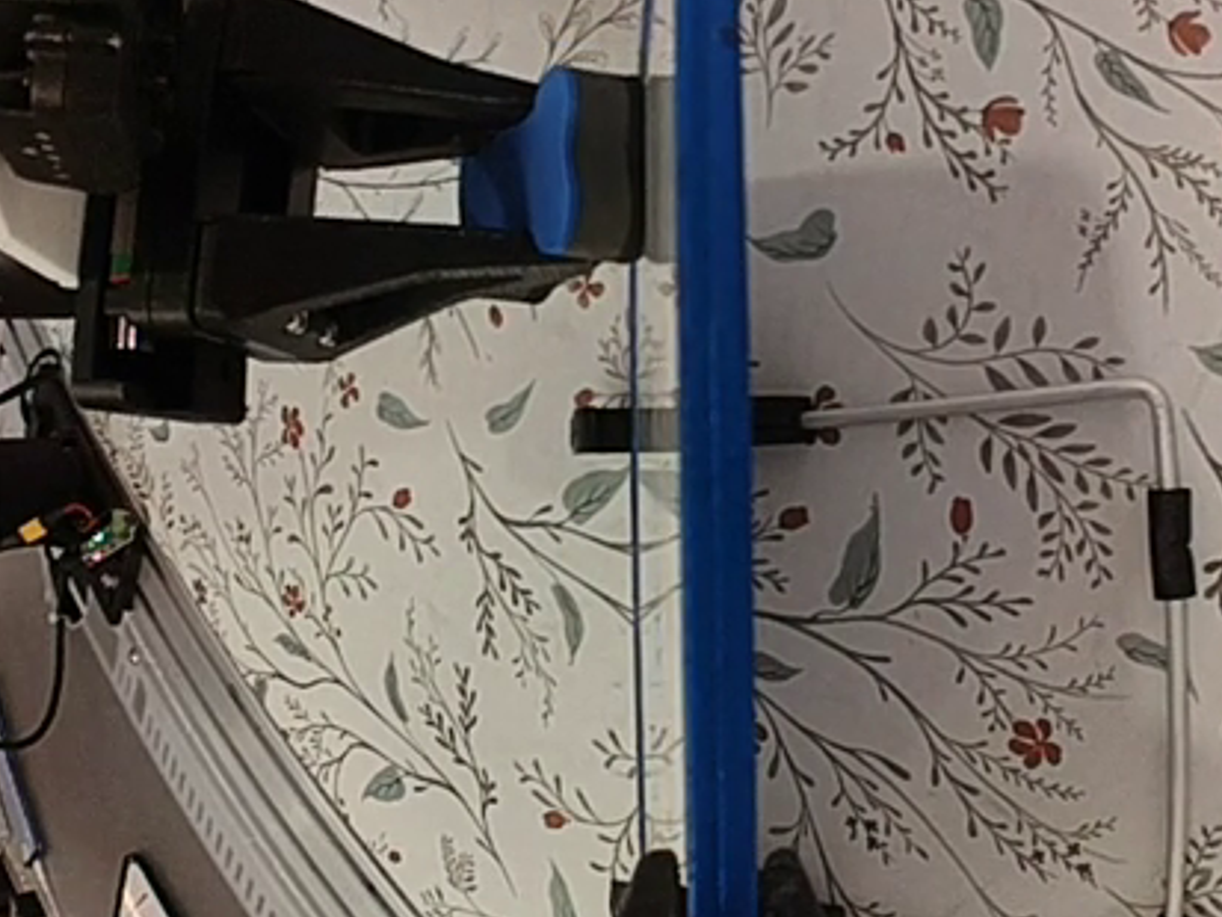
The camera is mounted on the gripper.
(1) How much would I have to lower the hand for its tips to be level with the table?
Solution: 16.4 cm
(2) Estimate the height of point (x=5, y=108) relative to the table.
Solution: 20.7 cm
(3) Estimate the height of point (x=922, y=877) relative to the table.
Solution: 0.0 cm
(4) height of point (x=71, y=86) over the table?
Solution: 20.1 cm
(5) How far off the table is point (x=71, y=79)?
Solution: 20.2 cm
